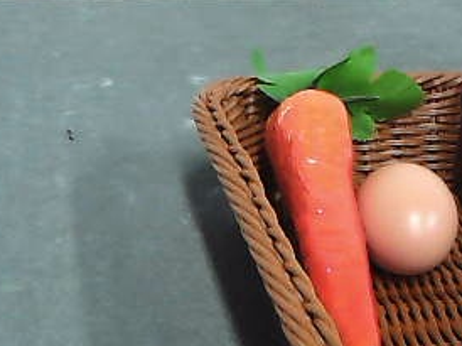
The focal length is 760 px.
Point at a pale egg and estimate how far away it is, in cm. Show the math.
Location: (408, 213)
Endpoints: (365, 227), (455, 206)
Size in pixels = sqrt((455 - 365)^2 + (227 - 206)^2) = 92 px
Real size ≈ 4.0 cm
Depth = focal length * real size / size in pixels = 760 * 4.0 / 92 = 33.0 cm
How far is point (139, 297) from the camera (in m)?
0.336
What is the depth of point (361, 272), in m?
0.298
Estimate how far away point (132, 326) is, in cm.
32.1
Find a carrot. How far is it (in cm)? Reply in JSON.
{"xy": [307, 129], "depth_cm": 33.7}
